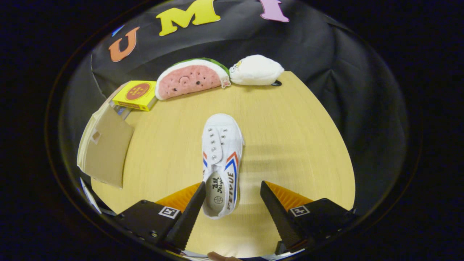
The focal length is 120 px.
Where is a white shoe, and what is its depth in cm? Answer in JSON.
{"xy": [220, 163], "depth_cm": 17.3}
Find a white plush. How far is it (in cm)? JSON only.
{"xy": [256, 69], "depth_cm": 31.7}
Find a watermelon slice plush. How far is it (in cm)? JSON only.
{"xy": [190, 78], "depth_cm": 33.4}
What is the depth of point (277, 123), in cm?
28.0
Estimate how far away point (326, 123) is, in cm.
26.7
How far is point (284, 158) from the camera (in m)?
0.22
